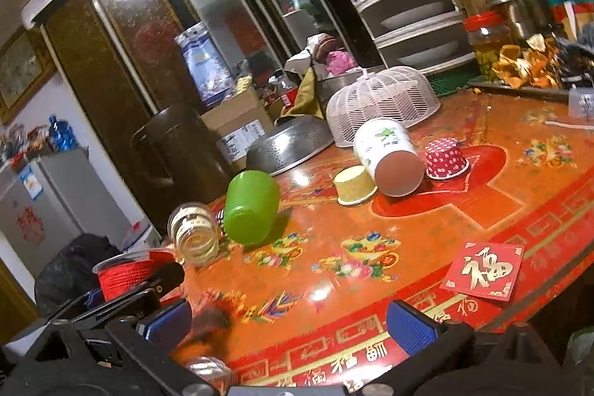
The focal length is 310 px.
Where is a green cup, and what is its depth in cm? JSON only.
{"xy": [253, 193], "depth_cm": 37.0}
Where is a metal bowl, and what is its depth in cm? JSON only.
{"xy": [301, 137], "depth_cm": 63.3}
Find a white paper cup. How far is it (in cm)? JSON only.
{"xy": [383, 148], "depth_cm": 28.4}
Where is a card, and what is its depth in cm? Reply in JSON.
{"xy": [486, 269], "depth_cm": 17.4}
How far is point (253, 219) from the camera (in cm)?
35.4
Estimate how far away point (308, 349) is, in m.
0.20
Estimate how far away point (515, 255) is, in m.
0.17
